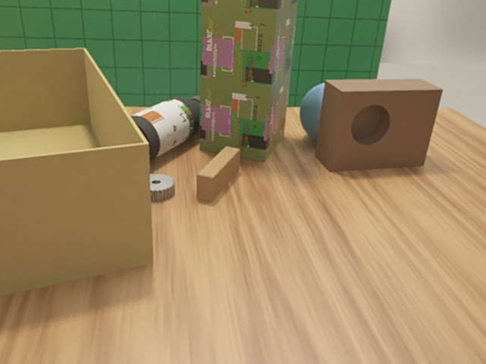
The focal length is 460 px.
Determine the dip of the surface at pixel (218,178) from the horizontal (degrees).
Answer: 89°
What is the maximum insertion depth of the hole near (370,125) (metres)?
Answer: 0.02 meters
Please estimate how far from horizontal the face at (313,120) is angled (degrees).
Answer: 88°
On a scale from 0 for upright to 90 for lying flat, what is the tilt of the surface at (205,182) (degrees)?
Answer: 0°
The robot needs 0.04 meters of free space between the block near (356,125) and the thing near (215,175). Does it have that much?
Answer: Yes
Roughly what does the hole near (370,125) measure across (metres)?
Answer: 0.04 meters
